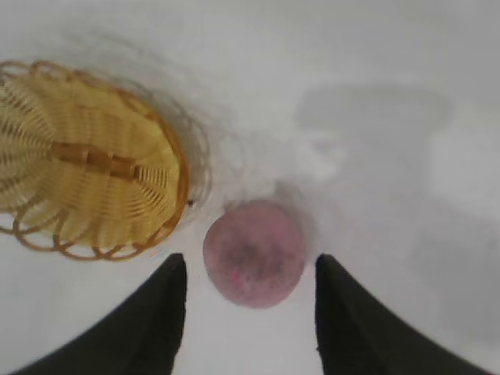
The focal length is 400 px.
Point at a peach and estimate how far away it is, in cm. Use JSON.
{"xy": [254, 252], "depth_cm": 21.2}
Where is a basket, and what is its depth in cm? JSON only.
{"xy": [85, 164], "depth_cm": 27.7}
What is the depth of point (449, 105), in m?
0.217
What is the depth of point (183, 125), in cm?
26.1
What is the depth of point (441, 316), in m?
0.225
